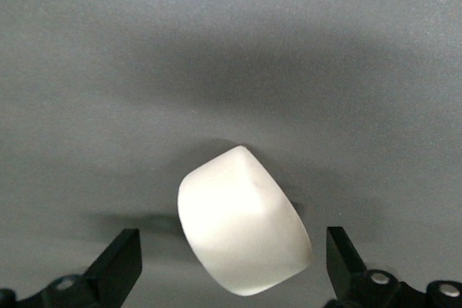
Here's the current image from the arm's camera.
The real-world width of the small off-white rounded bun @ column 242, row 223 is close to 0.043 metres.
